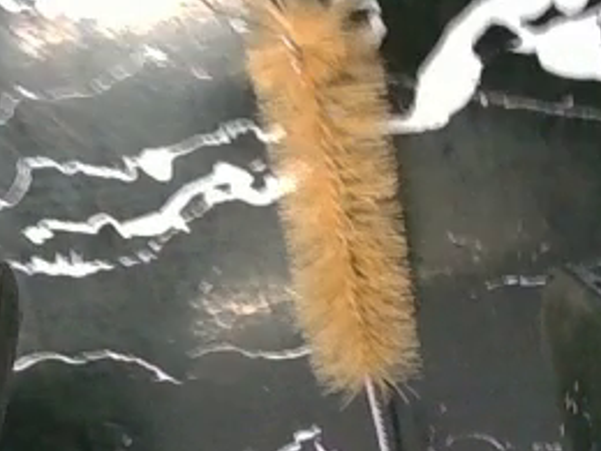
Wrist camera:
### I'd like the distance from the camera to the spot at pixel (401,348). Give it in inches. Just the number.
8.1

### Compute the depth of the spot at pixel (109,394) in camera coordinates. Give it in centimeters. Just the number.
24.3

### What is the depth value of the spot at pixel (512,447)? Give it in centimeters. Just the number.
22.9

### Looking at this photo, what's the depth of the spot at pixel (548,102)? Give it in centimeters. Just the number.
19.5

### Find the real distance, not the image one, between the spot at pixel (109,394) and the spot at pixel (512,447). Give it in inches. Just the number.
4.1

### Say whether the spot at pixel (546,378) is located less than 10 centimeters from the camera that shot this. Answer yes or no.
No

